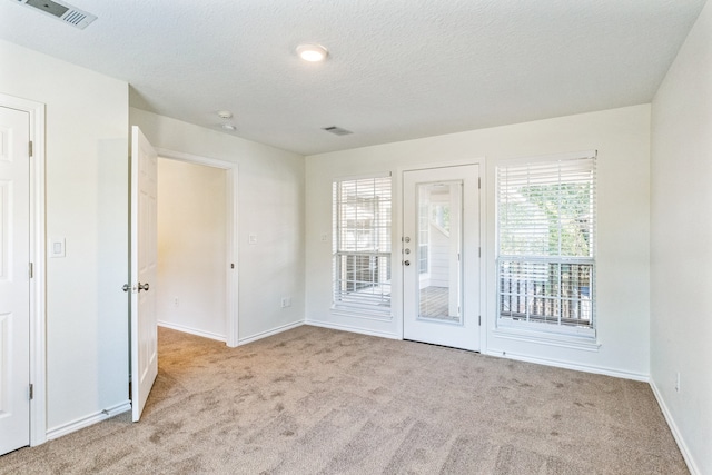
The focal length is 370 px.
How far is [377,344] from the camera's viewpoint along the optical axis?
428 cm

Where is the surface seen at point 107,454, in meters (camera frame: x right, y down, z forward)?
(-1.44, 1.26, 2.15)

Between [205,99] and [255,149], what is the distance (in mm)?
1405

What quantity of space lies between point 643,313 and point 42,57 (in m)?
4.84

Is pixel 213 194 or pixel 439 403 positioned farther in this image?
pixel 213 194

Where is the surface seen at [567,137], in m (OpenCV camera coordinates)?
(1.99, -0.94, 3.47)

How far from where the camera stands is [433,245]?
4.31 m

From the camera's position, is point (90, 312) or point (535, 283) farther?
point (535, 283)

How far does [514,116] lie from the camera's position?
3.46 m

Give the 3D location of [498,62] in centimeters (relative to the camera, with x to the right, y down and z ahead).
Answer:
(92, -113, 239)

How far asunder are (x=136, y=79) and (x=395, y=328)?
11.7 ft

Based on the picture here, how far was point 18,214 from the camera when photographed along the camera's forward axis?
86.4 inches

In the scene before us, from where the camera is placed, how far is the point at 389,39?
211 cm

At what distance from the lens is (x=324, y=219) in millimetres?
5066

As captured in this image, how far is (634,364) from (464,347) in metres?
1.48

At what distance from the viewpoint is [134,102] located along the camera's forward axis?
10.0ft

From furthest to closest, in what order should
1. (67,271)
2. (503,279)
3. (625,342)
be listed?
(503,279)
(625,342)
(67,271)

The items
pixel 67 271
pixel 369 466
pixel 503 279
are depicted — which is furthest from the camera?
pixel 503 279

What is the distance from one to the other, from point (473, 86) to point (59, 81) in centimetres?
281

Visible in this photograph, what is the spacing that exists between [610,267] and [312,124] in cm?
307

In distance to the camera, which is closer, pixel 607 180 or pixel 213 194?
pixel 607 180

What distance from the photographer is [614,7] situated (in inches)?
71.6

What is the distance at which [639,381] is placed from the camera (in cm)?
317
